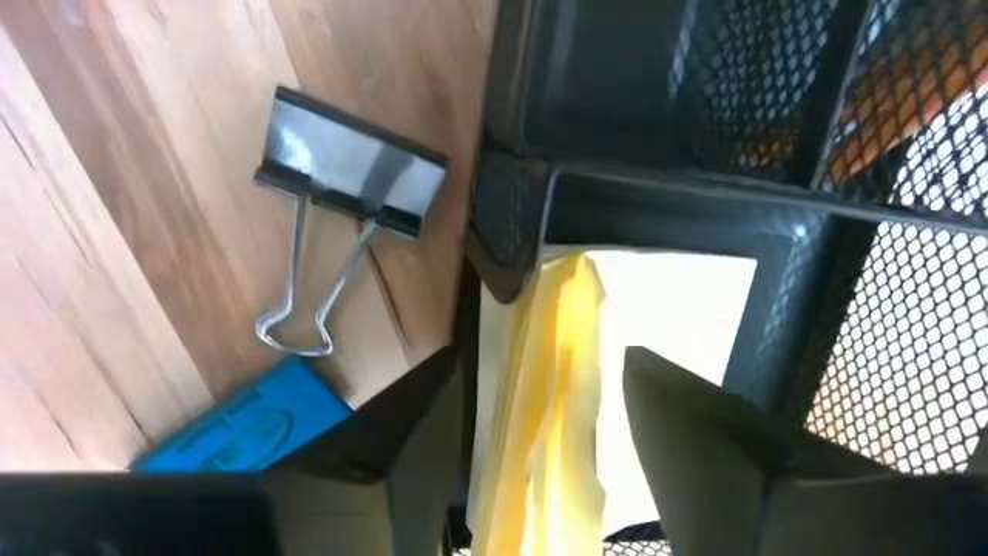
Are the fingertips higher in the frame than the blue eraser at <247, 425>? Yes.
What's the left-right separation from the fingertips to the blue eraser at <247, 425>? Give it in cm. About 6.6 cm left.
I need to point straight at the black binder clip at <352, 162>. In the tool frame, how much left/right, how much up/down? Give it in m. Go 0.041 m left and 0.042 m up.
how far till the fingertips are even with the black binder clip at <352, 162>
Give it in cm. Roughly 0.5 cm ahead of the tips.
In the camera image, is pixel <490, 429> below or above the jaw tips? Pixel <490, 429> appears below the jaw tips in the camera image.
